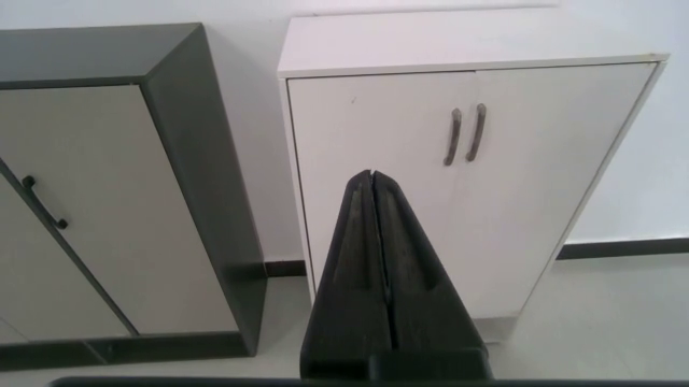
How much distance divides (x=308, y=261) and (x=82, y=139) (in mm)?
409

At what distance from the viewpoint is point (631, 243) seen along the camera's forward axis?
43.71 inches

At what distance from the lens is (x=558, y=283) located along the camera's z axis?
1059 millimetres

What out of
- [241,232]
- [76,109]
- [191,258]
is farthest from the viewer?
[241,232]

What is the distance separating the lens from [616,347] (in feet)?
3.046

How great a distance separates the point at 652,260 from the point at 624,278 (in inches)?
5.56

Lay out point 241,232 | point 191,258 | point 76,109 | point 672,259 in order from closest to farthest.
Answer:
point 76,109, point 191,258, point 241,232, point 672,259

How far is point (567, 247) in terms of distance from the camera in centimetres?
109.2

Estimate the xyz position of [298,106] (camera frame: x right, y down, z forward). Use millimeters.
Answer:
(-62, -124, 477)

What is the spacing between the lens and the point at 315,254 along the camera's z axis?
66.5cm

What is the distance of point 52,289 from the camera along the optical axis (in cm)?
70.2

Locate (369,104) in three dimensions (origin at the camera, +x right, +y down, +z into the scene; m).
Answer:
(0.035, -0.127, 0.478)

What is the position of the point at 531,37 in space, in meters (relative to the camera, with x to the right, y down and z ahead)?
(0.278, -0.239, 0.517)

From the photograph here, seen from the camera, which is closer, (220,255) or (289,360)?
(220,255)

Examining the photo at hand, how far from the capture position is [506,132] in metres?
0.514

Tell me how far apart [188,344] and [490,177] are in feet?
2.749

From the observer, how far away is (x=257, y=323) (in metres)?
0.967

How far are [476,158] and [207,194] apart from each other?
475 mm

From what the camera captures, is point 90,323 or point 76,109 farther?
point 90,323

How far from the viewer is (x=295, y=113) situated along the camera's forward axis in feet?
1.583

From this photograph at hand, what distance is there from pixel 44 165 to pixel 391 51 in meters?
0.540

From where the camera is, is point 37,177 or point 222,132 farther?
point 222,132

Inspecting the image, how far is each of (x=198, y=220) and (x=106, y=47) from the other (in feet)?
1.013
